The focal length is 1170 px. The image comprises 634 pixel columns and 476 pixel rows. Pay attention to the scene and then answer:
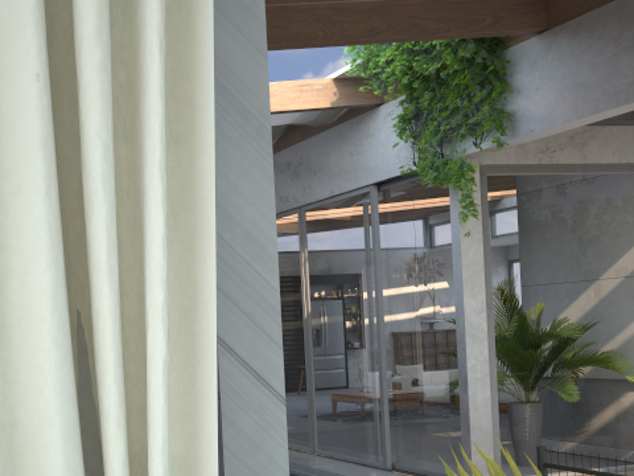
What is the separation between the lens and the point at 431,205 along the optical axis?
1051 cm

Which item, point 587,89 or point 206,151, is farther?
point 587,89

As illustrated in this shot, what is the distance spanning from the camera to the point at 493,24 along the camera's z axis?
8567 mm

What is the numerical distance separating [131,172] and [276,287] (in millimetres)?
384

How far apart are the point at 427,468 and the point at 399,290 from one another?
168cm

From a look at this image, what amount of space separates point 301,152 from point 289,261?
1269 millimetres

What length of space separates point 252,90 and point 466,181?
7.36 metres

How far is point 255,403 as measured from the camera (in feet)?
7.58

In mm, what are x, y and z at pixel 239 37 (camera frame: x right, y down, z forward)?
(-156, -396, 2368)

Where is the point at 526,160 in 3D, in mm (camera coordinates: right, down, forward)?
(1743, -636, 10160)

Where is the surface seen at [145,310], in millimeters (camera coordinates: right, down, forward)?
(-310, 130, 2110)

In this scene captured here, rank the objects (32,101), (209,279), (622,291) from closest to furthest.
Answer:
(32,101), (209,279), (622,291)

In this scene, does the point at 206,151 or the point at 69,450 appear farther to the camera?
the point at 206,151

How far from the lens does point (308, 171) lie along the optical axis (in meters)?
12.8

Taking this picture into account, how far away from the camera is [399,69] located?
32.1 feet

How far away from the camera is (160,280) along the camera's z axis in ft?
6.83

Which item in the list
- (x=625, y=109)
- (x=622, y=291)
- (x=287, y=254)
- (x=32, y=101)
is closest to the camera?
(x=32, y=101)

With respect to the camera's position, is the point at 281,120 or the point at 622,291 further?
the point at 281,120

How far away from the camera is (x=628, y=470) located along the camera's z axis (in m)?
10.3

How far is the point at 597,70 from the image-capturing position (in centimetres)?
817

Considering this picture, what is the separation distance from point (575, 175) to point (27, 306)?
884 centimetres

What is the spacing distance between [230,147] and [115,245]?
1.22 feet

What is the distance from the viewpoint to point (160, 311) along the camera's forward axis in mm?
2077
